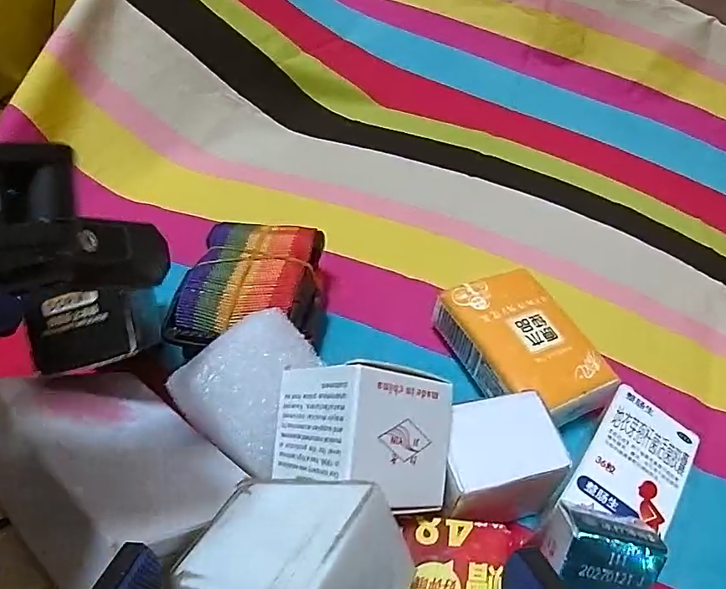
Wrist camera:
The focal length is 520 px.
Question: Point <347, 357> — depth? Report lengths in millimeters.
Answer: Around 234 millimeters.

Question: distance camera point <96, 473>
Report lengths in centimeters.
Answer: Roughly 12.3 centimeters from the viewpoint.

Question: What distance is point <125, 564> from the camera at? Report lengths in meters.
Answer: About 0.087 meters.

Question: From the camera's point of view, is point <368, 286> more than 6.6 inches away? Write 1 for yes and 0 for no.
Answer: 1

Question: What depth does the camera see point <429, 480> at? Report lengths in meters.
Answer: About 0.147 meters.

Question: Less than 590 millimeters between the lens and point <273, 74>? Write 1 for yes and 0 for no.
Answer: 1

